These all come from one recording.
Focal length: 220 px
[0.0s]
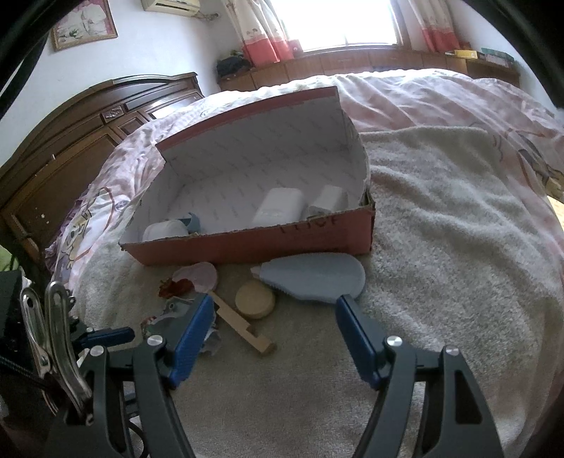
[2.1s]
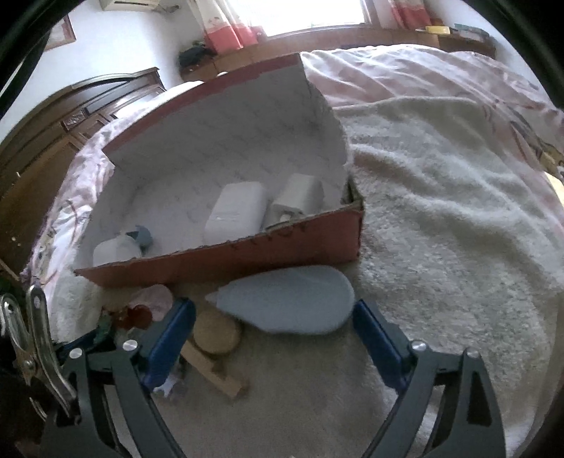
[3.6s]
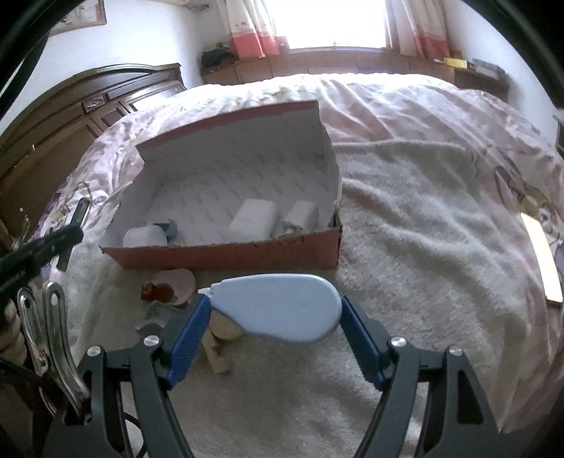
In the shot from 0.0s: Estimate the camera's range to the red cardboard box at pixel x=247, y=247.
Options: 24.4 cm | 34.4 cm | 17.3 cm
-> 17.3 cm
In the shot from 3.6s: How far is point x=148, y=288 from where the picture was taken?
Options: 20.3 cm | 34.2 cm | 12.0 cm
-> 20.3 cm
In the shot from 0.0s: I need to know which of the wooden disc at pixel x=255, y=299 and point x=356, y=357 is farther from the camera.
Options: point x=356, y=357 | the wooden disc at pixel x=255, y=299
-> the wooden disc at pixel x=255, y=299
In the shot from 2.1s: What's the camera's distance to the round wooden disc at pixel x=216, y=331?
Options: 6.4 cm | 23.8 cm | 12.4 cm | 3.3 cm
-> 12.4 cm
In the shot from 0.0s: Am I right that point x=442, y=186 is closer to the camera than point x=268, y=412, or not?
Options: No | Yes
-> No
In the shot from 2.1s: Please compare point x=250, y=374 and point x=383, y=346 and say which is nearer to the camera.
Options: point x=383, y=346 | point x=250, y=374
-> point x=383, y=346
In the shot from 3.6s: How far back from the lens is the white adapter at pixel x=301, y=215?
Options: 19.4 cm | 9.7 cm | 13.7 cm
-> 19.4 cm
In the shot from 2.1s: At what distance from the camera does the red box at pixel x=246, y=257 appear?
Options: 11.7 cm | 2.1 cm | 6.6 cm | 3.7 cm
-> 11.7 cm
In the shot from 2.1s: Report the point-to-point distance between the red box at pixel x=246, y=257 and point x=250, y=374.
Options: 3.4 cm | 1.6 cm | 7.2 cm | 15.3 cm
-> 7.2 cm
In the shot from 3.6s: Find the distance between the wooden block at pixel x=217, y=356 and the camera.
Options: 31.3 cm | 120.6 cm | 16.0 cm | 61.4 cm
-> 16.0 cm
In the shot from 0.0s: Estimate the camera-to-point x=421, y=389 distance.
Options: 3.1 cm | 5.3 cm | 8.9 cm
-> 8.9 cm
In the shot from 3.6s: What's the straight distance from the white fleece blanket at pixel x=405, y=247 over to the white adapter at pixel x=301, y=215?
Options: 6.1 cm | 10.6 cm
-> 10.6 cm
